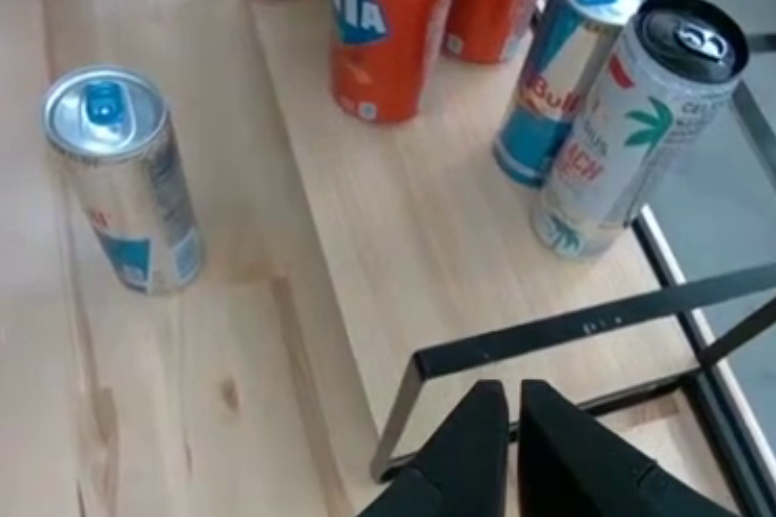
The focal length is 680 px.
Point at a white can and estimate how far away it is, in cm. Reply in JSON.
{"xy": [639, 128], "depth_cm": 31.1}
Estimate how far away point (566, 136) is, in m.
0.389
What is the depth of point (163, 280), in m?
0.392
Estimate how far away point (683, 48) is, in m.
0.294
